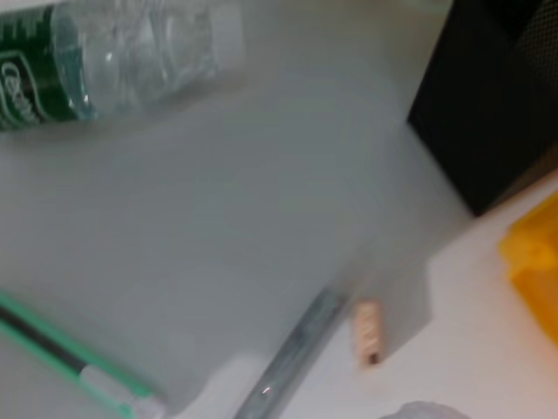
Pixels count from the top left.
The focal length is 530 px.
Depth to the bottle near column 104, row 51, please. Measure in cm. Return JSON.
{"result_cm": 26.4}
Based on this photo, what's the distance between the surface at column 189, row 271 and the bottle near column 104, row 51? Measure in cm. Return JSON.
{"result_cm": 11.9}
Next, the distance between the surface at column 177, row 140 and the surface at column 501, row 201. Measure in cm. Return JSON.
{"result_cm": 18.0}
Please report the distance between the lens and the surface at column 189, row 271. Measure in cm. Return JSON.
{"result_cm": 28.2}
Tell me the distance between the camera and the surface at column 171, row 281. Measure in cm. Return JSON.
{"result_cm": 28.1}
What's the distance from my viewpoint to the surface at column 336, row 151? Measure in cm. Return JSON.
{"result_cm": 29.7}
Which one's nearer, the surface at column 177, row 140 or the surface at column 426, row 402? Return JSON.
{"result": "surface at column 426, row 402"}
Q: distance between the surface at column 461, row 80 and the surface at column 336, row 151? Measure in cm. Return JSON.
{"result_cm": 7.7}
